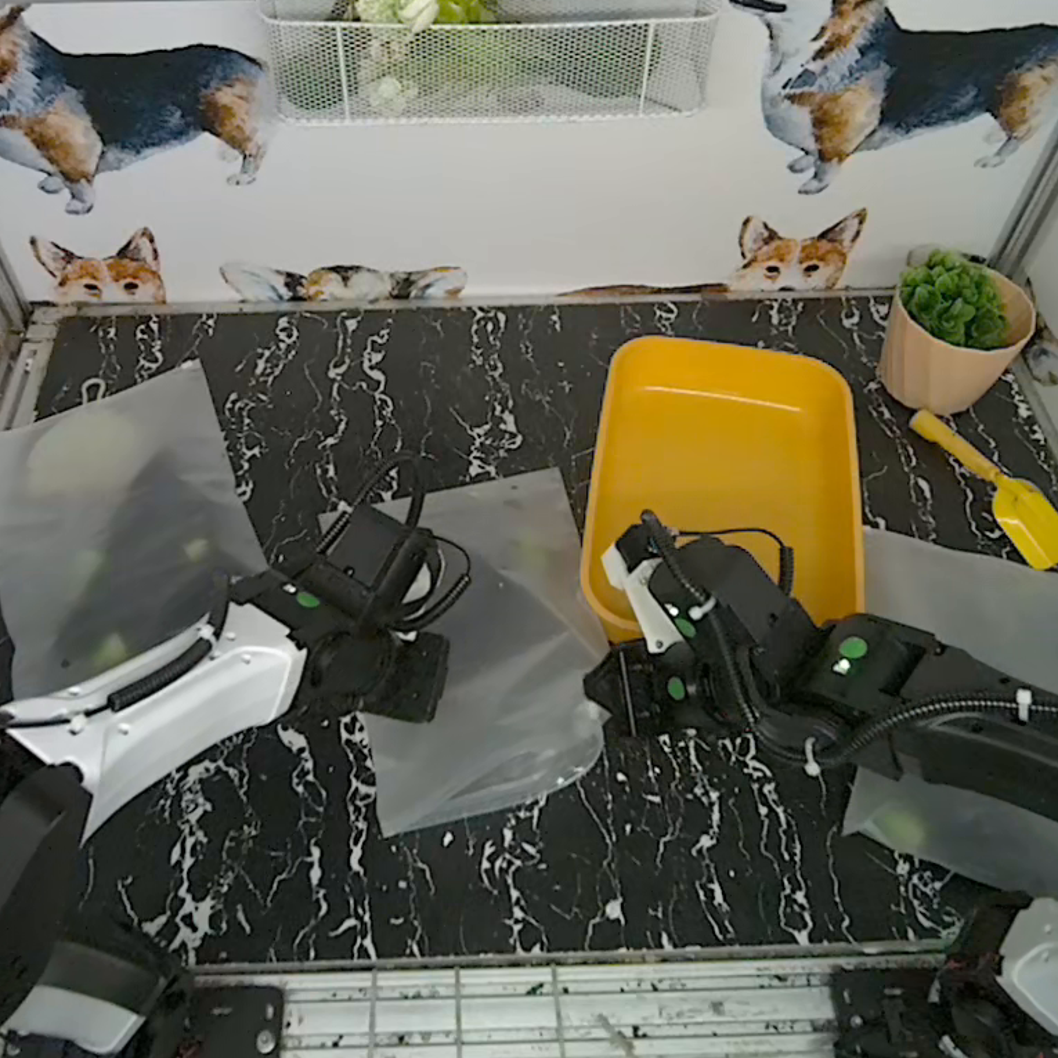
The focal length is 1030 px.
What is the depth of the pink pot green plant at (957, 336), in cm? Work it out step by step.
Endpoints: (936, 415), (978, 256)
True span ≈ 17.3 cm
Apparent span = √((978 − 936)² + (415 − 256)²) = 164 px
Distance from the camera = focal length × true span ÷ apparent span = 1030 × 17.3 ÷ 164 = 108.7 cm
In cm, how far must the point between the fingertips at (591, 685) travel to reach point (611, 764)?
11.3
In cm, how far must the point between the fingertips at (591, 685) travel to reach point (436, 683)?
12.9
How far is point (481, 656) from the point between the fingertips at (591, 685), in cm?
13.1
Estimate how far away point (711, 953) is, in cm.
80.0
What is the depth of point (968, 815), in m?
0.805
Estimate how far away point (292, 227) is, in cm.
121.8
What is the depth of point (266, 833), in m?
0.854
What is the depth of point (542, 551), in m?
0.987
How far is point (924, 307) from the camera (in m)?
1.068
